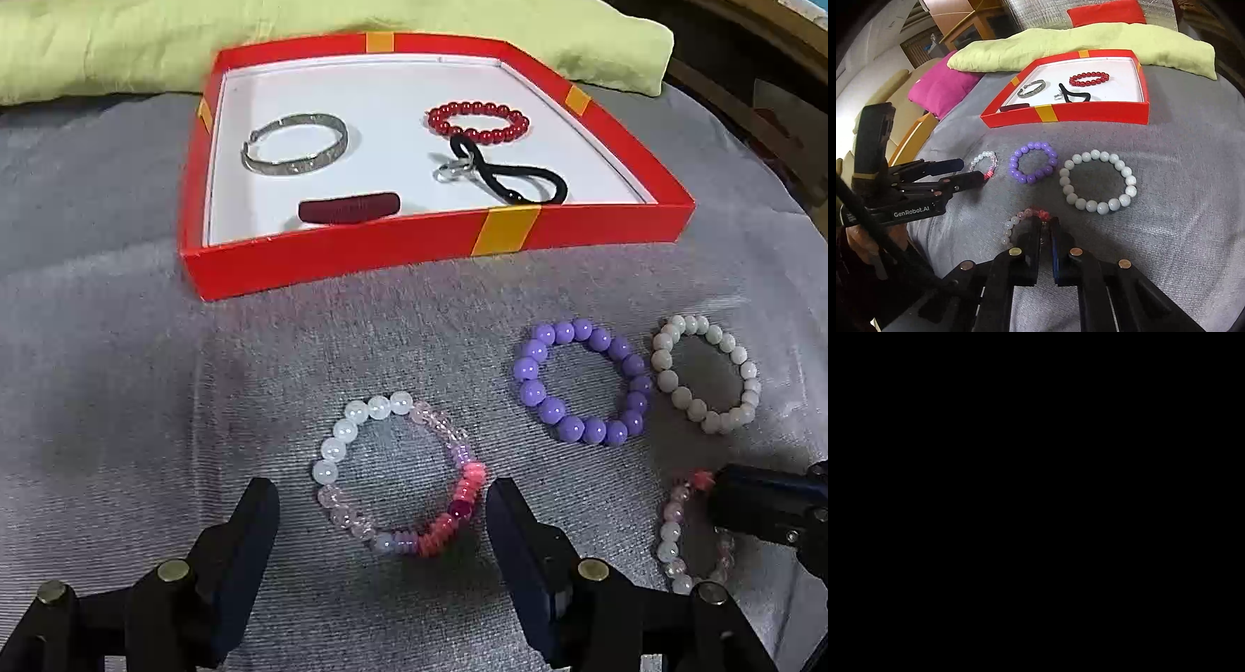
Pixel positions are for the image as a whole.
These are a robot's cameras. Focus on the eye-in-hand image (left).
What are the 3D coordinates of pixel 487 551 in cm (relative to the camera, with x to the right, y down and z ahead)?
(2.4, 6.5, 12.0)

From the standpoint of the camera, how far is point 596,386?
157 millimetres

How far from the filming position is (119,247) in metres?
0.179

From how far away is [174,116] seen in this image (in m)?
0.265

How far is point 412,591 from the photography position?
0.363 ft

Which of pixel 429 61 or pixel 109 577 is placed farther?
pixel 429 61

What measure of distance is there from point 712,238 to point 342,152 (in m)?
0.251

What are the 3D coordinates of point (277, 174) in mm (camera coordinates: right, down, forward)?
(-72, -89, 213)

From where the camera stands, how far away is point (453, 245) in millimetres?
182

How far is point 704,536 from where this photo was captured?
12.6cm

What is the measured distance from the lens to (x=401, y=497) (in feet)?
0.416

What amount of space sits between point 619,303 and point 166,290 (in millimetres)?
204

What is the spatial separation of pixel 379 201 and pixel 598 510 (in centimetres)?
14.5

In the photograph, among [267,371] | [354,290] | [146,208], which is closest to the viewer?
[267,371]

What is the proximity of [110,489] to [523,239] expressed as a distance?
19.5 centimetres

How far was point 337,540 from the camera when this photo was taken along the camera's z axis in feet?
0.382

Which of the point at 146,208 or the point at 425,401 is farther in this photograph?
the point at 146,208
